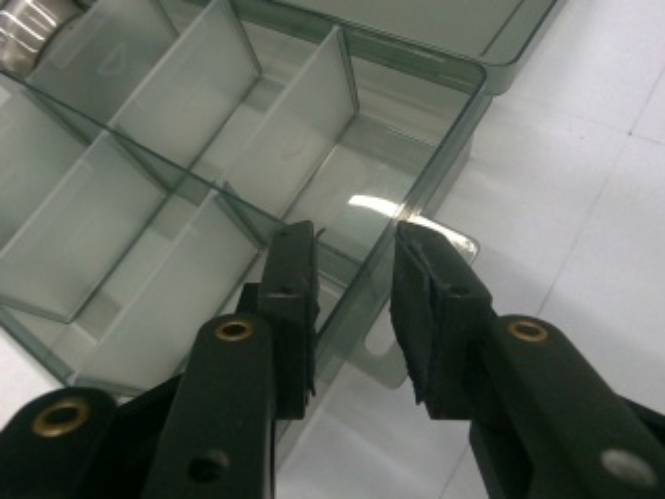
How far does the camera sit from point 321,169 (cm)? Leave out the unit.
16.7
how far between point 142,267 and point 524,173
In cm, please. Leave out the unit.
14.0
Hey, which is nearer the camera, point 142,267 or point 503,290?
point 503,290
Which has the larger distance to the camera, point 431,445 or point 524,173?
point 524,173
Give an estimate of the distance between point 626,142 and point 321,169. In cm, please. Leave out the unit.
10.2
